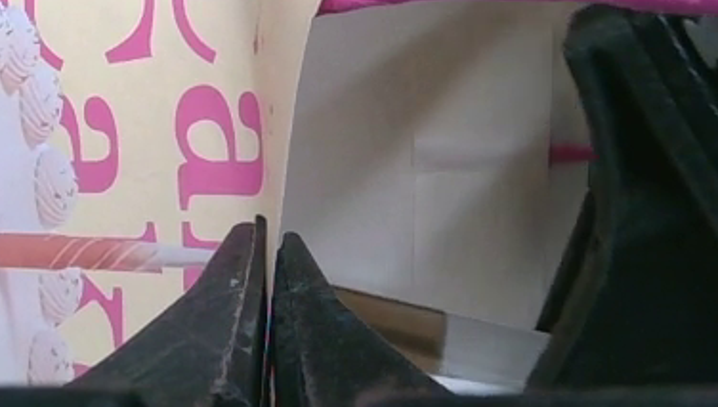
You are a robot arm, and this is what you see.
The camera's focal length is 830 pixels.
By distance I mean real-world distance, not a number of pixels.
direct distance pixel x=686, y=16–pixel x=619, y=262 ... 4.7 cm
direct distance pixel x=617, y=379–pixel x=203, y=167 ... 9.2 cm
direct distance pixel x=646, y=14–pixel x=623, y=316 ... 5.9 cm
range to pixel x=686, y=16 ... 13.3 cm
pixel x=646, y=14 depth value ... 13.5 cm
